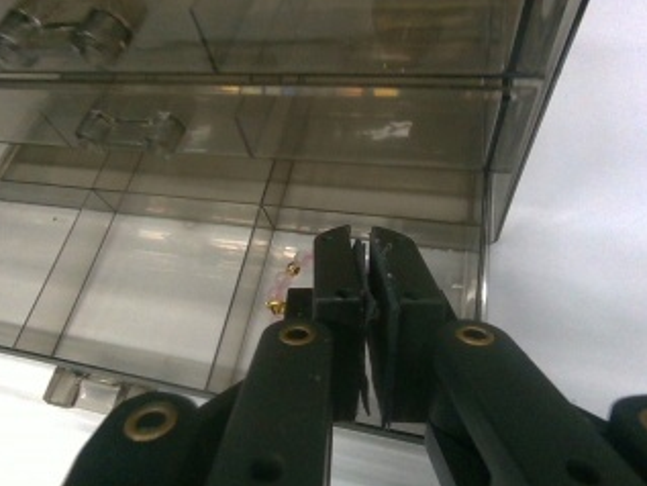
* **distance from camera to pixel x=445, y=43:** 9.8 centimeters
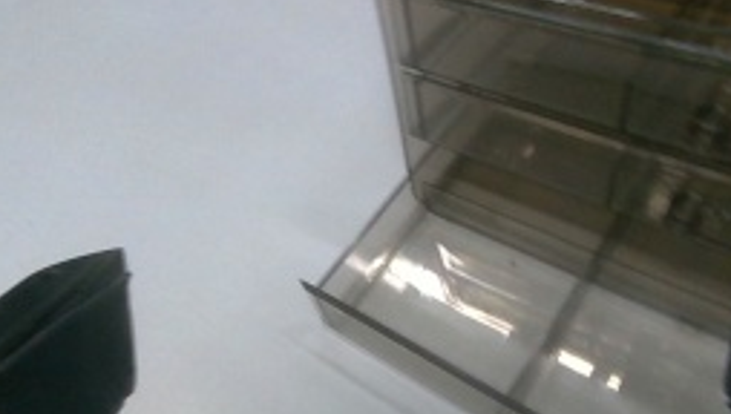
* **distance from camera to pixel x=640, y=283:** 22.4 centimeters
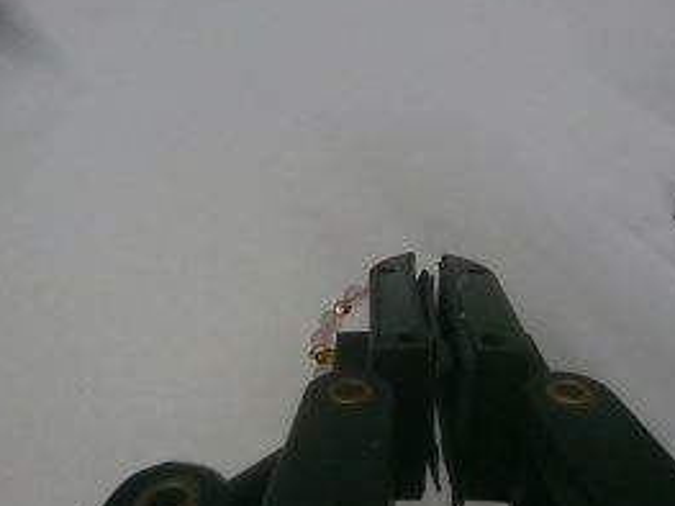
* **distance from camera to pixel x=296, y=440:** 6.3 centimeters
